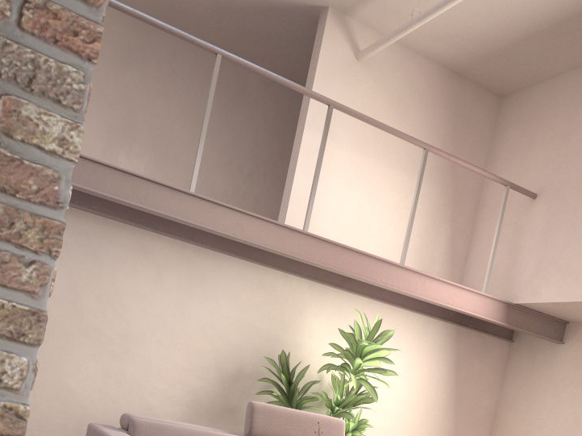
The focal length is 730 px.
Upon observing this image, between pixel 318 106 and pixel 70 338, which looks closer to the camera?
pixel 70 338

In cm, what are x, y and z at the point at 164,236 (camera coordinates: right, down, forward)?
(-96, 15, 586)

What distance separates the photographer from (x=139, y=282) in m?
5.73

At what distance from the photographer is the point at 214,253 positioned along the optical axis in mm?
6010

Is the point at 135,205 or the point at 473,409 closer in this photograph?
the point at 135,205

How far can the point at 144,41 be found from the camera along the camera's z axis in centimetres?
793

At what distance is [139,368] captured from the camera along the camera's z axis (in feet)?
18.5

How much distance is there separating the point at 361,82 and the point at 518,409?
3.28m

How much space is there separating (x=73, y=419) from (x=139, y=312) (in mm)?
938

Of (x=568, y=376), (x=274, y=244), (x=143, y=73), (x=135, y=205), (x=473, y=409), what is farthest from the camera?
(x=143, y=73)

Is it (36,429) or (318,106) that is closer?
(36,429)

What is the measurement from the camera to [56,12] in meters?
1.31

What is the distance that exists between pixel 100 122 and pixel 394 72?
9.18 feet

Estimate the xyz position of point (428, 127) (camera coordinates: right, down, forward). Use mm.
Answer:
(1263, -799, 7126)

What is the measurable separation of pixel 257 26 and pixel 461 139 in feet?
6.95

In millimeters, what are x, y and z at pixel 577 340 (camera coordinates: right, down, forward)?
(2573, 1036, 6393)

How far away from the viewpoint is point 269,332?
6116mm

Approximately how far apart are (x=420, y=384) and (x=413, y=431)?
0.45 meters

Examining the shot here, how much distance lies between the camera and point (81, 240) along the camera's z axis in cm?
560

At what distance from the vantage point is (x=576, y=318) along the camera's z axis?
20.8 feet

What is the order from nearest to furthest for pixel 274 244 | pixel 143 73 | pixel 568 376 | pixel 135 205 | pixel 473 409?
1. pixel 135 205
2. pixel 274 244
3. pixel 568 376
4. pixel 473 409
5. pixel 143 73

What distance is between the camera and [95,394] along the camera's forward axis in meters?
5.47

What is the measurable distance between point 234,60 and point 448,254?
2.78m
